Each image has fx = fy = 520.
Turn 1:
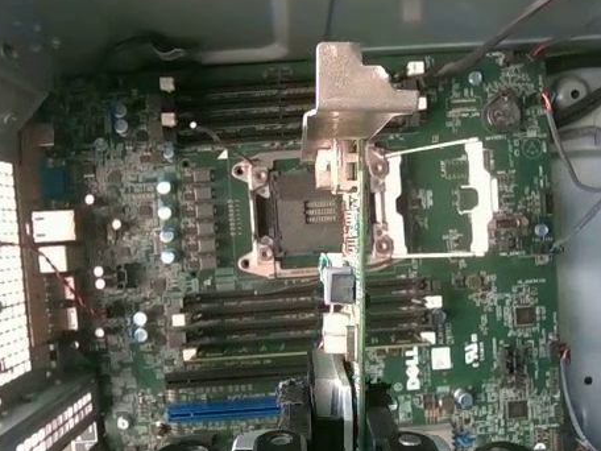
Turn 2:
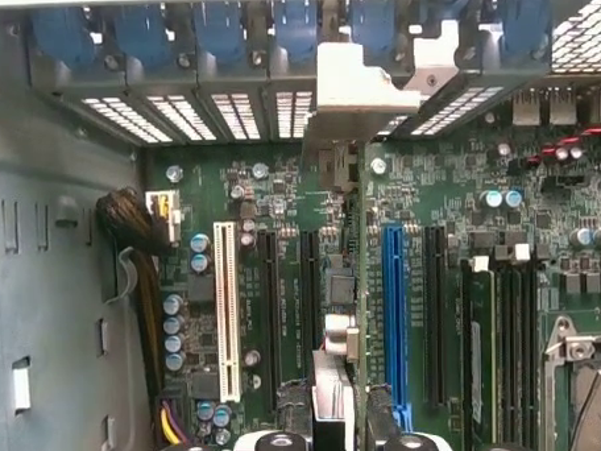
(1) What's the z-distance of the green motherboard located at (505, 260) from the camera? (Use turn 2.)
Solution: Close to 24.3 centimetres.
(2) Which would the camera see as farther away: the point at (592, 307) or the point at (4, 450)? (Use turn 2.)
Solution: The point at (592, 307) is further away.
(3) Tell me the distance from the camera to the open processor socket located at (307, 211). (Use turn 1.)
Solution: Close to 31.3 centimetres.
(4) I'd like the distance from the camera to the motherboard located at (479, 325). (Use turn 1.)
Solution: The motherboard located at (479, 325) sits about 31.5 centimetres away.
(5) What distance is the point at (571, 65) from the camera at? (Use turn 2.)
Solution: Looks like 21.4 centimetres.
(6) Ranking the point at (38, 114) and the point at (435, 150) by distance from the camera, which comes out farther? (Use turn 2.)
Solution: The farther one is the point at (435, 150).
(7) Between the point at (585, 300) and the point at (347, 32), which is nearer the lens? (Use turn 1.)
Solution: That's the point at (347, 32).
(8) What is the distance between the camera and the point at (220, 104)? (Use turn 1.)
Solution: About 31.4 centimetres from the camera.
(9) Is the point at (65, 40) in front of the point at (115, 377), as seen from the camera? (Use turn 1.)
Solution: Yes
